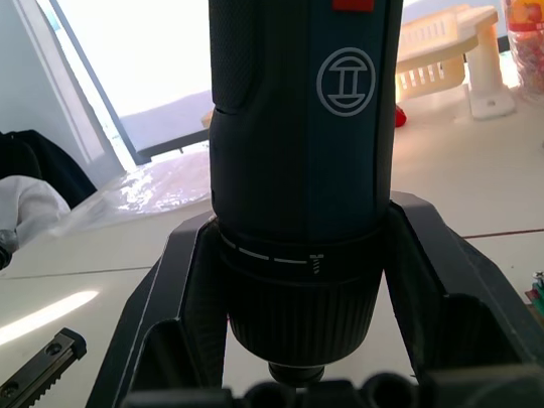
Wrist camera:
Give the depth of the surface at (366, 105) relative to the camera. -> 7 centimetres.
Give the depth of the electric screwdriver at (304, 145) relative to the camera. -> 7 centimetres.
Give the depth of the surface at (279, 209) relative to the camera. -> 7 centimetres.
Give the depth of the surface at (102, 137) relative to the camera. -> 119 centimetres.
Give the depth of the surface at (228, 222) relative to the camera. -> 8 centimetres.
Give the depth of the surface at (384, 217) relative to the camera. -> 8 centimetres.
What distance separates the surface at (303, 262) from the camera? -> 8 centimetres.
